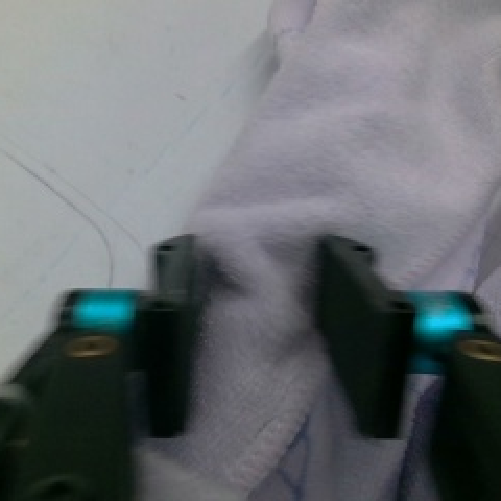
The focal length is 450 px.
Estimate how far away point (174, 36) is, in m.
0.194
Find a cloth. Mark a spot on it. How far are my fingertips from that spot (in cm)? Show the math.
Where the fingertips would meet: at (253, 280), depth: about 11.4 cm
Cloth: at (412, 84), depth: about 12.2 cm
Ahead = object depth - fingertip depth = 12.2 - 11.4 = 0.8 cm
Right of the fingertips: about 4.4 cm
Down from the fingertips: about -5.2 cm
Distance = sqrt(ahead^2 + right^2 + down^2) = sqrt(0.8^2 + 4.4^2 + (-5.2)^2) = 6.9 cm
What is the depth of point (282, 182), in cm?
11.3
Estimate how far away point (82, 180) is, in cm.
16.5
